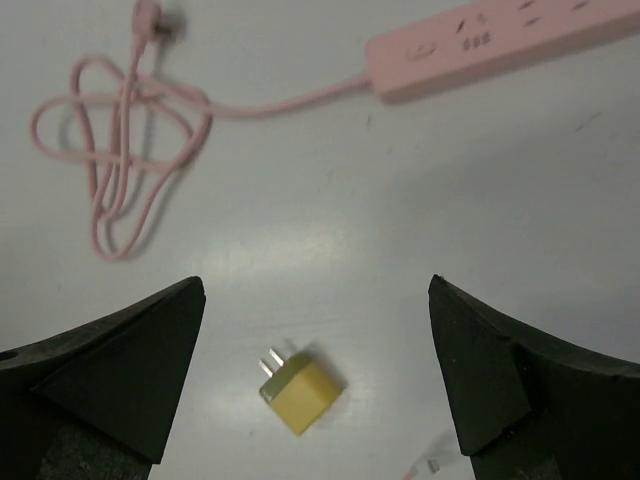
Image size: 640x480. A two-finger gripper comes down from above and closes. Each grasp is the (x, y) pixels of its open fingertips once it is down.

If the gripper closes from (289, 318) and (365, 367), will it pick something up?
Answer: No

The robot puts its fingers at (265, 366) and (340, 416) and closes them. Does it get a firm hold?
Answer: Yes

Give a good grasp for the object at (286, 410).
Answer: [[273, 355], [334, 422]]

